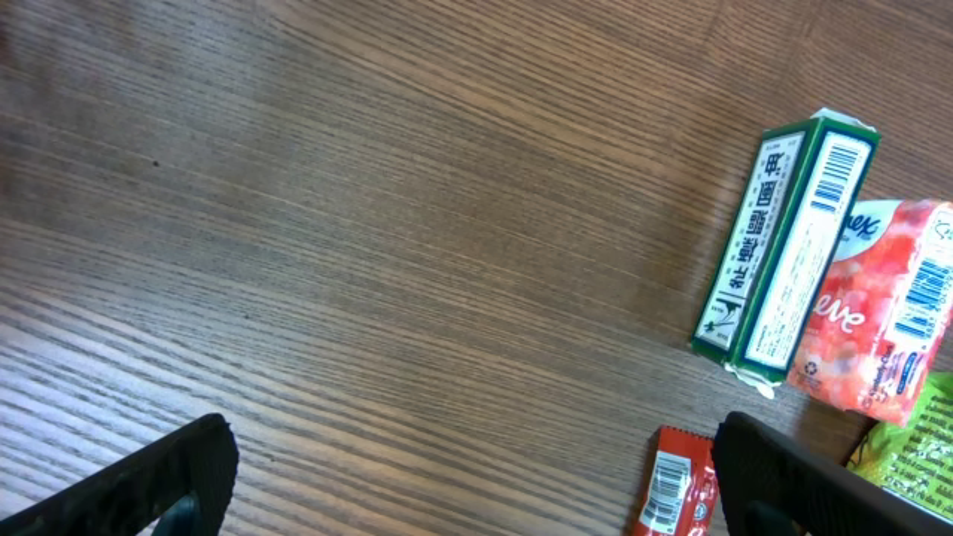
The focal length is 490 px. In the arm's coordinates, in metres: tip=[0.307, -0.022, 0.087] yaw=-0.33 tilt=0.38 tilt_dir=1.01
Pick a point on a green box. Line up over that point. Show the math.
Green box: pixel (815, 154)
Spot straight below the gripper: (452, 331)
Offset right in the image ≈ 0.124 m
Offset up in the image ≈ 0.069 m
Image right, in the arm's axes = (cos(yaw), sin(yaw)) = (cos(-0.33), sin(-0.33)) = (0.946, -0.324)
Image up, in the arm's axes = (-sin(yaw), cos(yaw)) = (0.324, 0.946)
Move = offset right × image right + offset up × image up = 0.124 × (0.946, -0.324) + 0.069 × (0.324, 0.946) = (0.140, 0.025) m
Target = tip + move = (0.307, -0.022) + (0.140, 0.025) = (0.447, 0.003) m
Length of the move = √(0.140² + 0.025²) = 0.142 m
Lined up already (within 0.02 m)? 0.142 ≥ 0.02, so no
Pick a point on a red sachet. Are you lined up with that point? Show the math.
Red sachet: pixel (682, 486)
Spot straight below the gripper: (452, 331)
Offset right in the image ≈ 0.098 m
Offset up in the image ≈ -0.066 m
Image right, in the arm's axes = (cos(yaw), sin(yaw)) = (cos(-0.33), sin(-0.33)) = (0.946, -0.324)
Image up, in the arm's axes = (-sin(yaw), cos(yaw)) = (0.324, 0.946)
Move = offset right × image right + offset up × image up = 0.098 × (0.946, -0.324) + (-0.066) × (0.324, 0.946) = (0.071, -0.094) m
Target = tip + move = (0.307, -0.022) + (0.071, -0.094) = (0.378, -0.116) m
Length of the move = √(0.071² + (-0.094)²) = 0.118 m
Lined up (within 0.02 m)? 0.118 ≥ 0.02, so no
